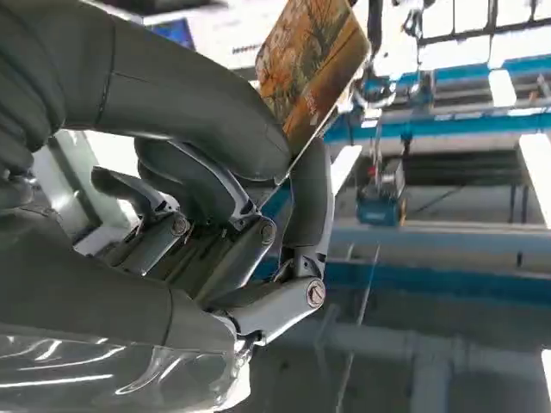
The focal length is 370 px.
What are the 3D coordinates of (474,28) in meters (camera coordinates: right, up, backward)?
(3.766, 3.362, -6.873)

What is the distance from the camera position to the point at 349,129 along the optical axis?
5101 mm

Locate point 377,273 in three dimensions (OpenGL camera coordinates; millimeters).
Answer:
(604, -394, -2180)

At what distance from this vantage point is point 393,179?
2.190 m

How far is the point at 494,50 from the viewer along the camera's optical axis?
6858mm

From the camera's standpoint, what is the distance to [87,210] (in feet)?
12.389

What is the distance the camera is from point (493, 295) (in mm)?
1937

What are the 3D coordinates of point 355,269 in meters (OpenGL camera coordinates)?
(0.489, -0.383, -2.242)

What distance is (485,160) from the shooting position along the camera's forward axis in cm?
330.2

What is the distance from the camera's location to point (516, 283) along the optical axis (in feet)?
6.173

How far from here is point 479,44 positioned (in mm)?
6905

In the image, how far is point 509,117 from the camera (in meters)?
3.848
